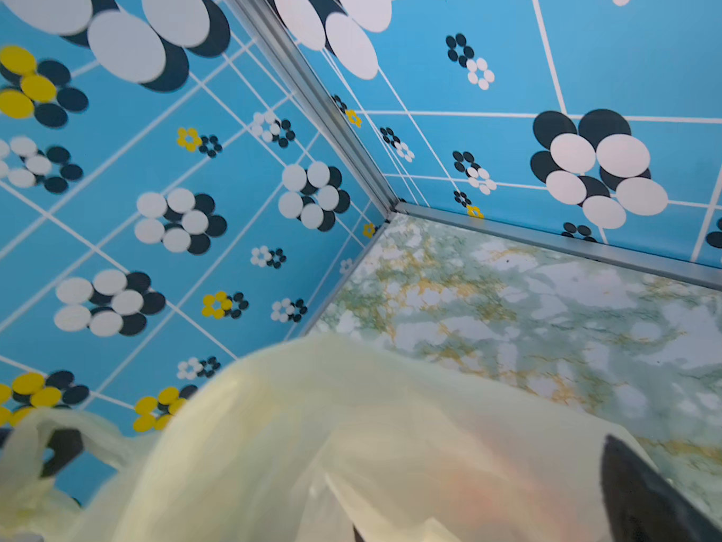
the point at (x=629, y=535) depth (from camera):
2.8 inches
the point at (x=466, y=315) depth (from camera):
19.7 inches
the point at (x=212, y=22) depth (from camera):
22.6 inches
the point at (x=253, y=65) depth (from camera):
24.3 inches
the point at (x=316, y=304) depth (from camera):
31.3 inches
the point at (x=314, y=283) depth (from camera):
30.8 inches
